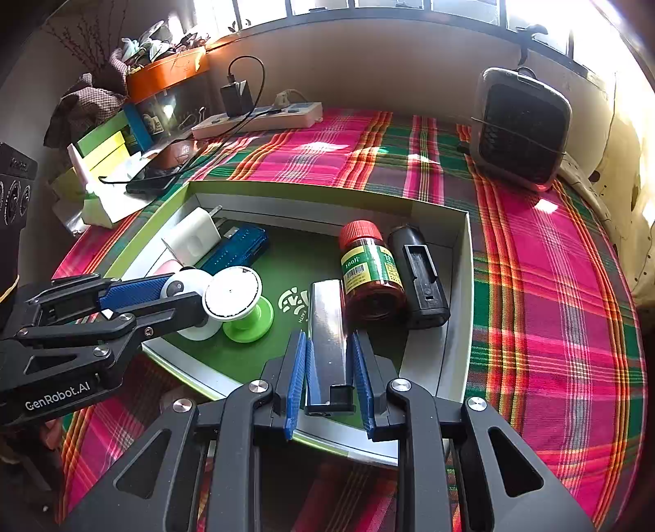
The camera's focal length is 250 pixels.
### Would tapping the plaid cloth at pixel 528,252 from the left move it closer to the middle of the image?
No.

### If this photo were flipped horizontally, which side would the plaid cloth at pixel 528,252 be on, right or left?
Left.

